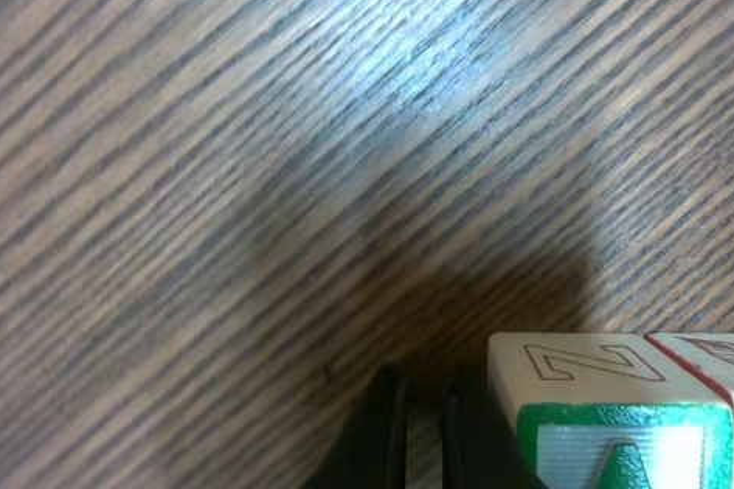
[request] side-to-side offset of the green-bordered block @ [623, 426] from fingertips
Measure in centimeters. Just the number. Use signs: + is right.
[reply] +2.9
